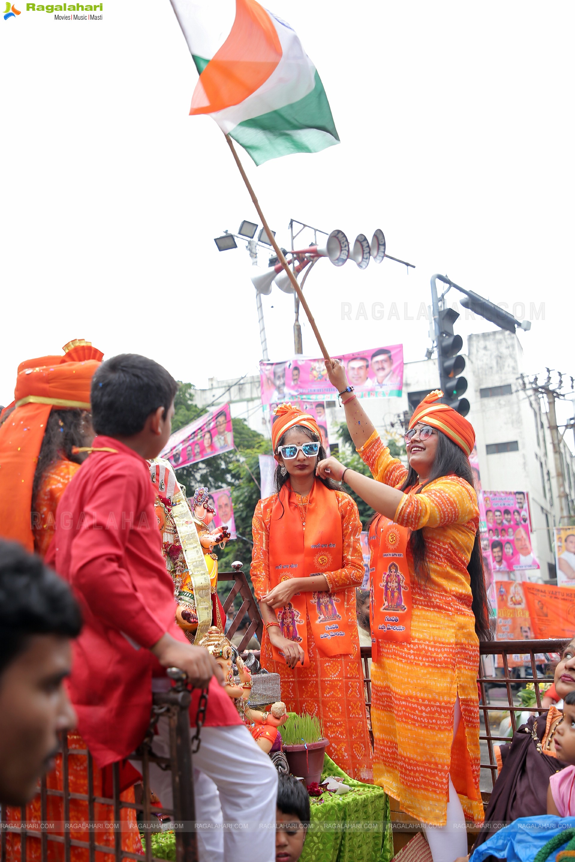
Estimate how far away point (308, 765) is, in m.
3.168
